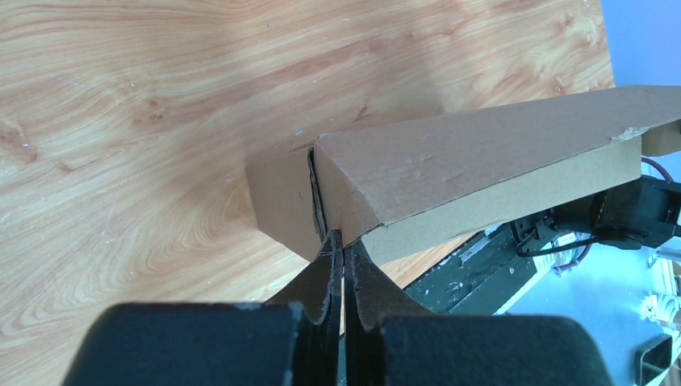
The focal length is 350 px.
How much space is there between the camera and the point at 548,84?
20.26 inches

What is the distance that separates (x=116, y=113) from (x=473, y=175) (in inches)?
10.53

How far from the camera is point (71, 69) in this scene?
0.250m

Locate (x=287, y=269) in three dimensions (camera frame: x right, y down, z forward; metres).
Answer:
(-0.058, 0.071, 0.339)

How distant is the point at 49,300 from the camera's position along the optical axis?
0.830 ft

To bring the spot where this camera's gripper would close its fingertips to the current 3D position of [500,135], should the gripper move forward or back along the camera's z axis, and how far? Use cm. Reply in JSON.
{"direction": "forward", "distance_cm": 2.1}

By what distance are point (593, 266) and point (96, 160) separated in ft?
2.371

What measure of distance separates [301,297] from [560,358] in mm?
57

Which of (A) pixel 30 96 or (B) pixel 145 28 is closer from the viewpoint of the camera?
(A) pixel 30 96

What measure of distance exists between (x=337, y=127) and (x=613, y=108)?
22.6 cm

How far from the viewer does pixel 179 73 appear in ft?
0.933

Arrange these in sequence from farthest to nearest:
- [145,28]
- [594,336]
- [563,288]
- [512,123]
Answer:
1. [594,336]
2. [563,288]
3. [145,28]
4. [512,123]

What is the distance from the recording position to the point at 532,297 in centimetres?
52.0

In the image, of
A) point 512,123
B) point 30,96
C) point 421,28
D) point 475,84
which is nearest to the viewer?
point 512,123

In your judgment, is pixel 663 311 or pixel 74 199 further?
pixel 663 311

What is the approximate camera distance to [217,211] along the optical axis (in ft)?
1.002

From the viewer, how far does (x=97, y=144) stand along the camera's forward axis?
0.856 ft

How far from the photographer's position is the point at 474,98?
1.459 ft

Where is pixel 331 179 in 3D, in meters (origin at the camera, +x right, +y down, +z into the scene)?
(-0.006, -0.007, 0.144)

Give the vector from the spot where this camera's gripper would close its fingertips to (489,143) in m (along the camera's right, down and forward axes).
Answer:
(0.069, -0.042, 0.014)

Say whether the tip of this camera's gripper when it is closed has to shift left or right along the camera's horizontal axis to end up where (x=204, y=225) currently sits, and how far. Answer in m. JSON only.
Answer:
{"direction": "left", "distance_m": 0.122}

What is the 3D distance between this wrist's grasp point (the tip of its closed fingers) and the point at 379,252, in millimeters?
47

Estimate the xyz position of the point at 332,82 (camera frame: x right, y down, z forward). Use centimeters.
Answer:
(-1.5, -11.5, 35.0)

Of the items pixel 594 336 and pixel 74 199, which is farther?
pixel 594 336

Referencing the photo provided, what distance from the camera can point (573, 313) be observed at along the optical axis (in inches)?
22.78

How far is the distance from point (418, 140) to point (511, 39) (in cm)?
41.1

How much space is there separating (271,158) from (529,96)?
0.391 m
